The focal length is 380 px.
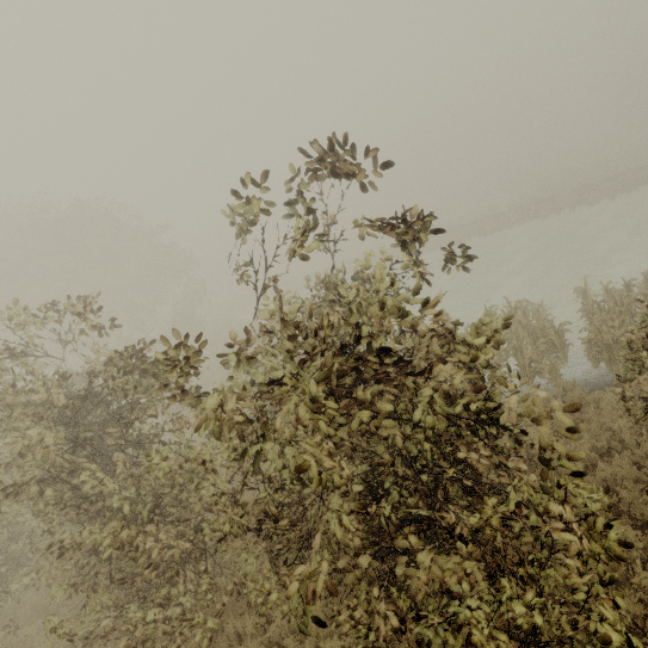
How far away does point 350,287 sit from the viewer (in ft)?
17.8

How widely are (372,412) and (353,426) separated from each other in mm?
320

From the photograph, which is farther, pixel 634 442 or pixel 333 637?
pixel 634 442

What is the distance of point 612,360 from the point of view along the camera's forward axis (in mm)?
10393

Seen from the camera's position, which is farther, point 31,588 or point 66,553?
point 31,588

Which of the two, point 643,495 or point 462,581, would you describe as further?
point 643,495

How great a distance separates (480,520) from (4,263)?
33774mm

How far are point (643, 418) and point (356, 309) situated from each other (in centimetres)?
404

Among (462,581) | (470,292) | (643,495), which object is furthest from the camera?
(470,292)

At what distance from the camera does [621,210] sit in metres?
27.2

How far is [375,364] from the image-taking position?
3.38 metres

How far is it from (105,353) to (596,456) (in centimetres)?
1080

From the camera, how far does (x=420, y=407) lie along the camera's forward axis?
2927 mm

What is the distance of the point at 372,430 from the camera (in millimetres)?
3813

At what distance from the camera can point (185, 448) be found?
275 inches

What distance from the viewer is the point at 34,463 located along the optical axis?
5995mm

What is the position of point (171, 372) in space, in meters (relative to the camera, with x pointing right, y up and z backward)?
(-1.52, -0.49, -3.86)

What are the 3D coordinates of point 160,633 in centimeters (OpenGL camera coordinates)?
(-264, -501, -633)

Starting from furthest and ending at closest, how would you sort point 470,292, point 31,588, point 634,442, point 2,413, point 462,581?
point 470,292 → point 31,588 → point 634,442 → point 2,413 → point 462,581

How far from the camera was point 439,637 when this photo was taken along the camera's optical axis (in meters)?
3.18

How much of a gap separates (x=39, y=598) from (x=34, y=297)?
24.1 meters
